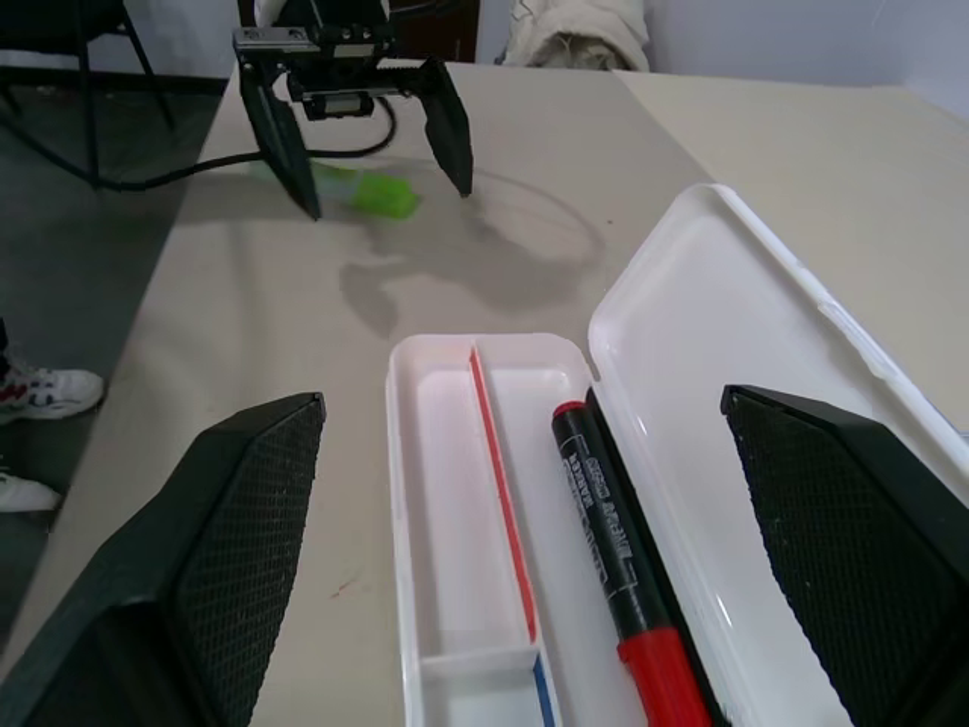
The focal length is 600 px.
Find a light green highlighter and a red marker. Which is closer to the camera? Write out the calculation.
Light green highlighter: at (374, 193), depth ≈ 38.3 cm
Red marker: at (651, 647), depth ≈ 17.9 cm
Depths: 17.9 < 38.3
Closer to the camera: red marker
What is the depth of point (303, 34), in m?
0.257
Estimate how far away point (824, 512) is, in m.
0.075
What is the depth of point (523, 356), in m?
0.271
